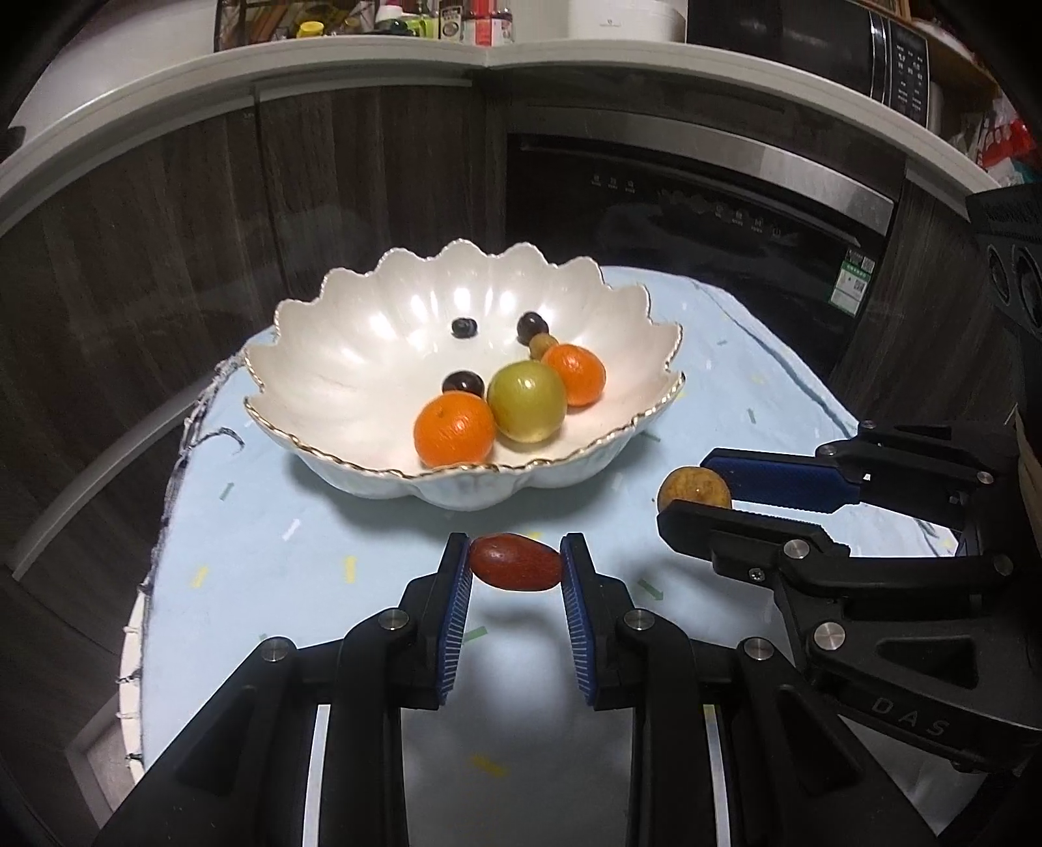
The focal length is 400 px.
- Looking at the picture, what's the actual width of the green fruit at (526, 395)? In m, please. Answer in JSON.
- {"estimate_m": 0.044}
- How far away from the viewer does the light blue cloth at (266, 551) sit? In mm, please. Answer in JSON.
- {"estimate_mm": 187}
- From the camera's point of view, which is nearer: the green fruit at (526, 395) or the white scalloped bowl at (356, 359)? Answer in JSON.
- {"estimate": "green fruit"}
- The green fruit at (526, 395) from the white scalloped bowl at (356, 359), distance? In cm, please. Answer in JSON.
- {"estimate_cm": 15.8}
